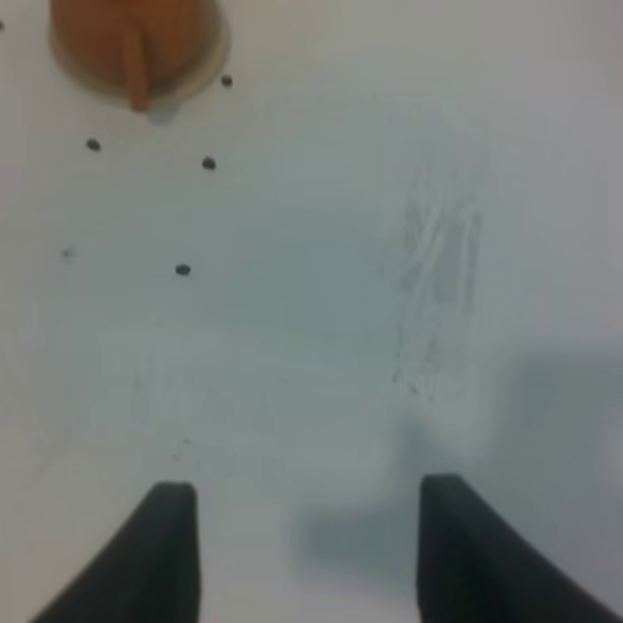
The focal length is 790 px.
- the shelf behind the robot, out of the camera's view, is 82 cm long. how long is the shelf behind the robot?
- 82 cm
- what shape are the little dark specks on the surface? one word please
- oval
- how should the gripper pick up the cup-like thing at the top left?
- close the fingers gently around its handle and lift it slowly, keeping it steady.
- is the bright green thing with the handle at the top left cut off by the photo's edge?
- it is cut off, but it's brownish orange rather than bright green.
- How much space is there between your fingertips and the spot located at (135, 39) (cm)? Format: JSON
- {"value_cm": 36.9}
